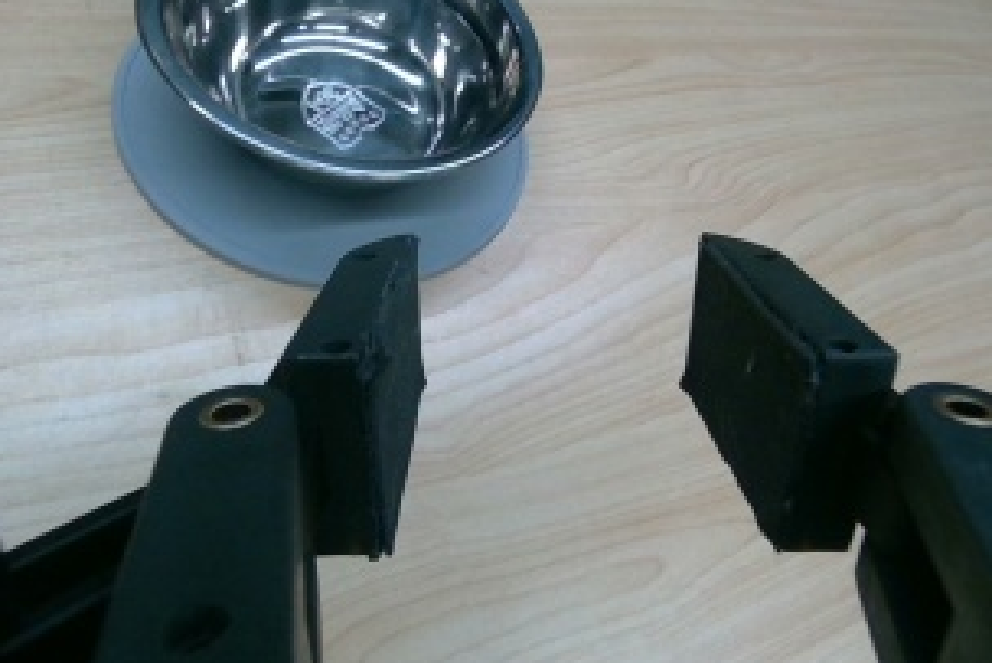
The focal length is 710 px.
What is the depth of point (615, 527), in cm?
23.9
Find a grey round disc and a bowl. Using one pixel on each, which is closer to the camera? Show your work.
Grey round disc: pixel (272, 223), depth ≈ 25.1 cm
Bowl: pixel (341, 44), depth ≈ 29.0 cm
Comparison: 25.1 < 29.0
Answer: grey round disc
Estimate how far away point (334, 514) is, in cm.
8.7
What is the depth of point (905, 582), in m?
0.073
